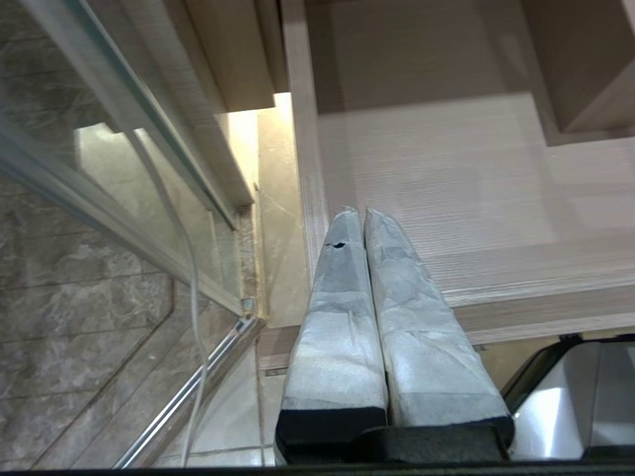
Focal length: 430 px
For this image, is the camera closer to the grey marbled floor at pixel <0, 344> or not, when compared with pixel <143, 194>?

No

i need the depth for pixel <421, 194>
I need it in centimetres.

41.5 centimetres

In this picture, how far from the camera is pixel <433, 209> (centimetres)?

41.0 centimetres

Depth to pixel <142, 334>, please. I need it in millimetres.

607 millimetres

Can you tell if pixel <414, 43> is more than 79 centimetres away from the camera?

No

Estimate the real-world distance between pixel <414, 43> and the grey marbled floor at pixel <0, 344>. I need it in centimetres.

68.2 centimetres

